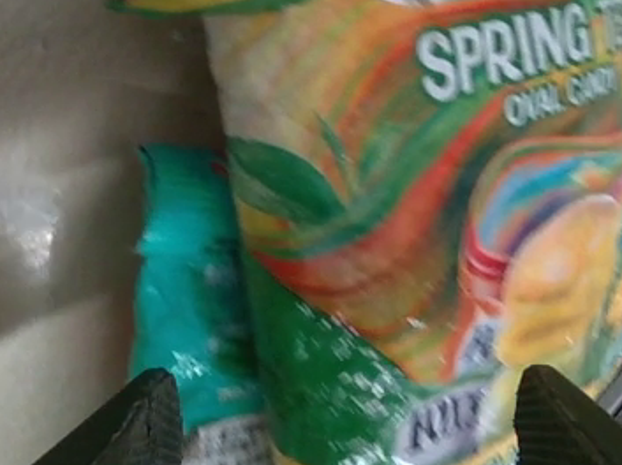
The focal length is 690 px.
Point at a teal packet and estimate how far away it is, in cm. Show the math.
Position in the image: (191, 303)
Edges: (162, 145), (201, 424)
Apparent size = sqrt((201 - 162)^2 + (424 - 145)^2) = 282 px
Physical size: about 4.2 cm
Depth = focal length * physical size / apparent size = 690 * 4.2 / 282 = 10.3 cm
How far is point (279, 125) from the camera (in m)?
0.088
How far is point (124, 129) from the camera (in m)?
0.102
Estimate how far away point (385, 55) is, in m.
0.096
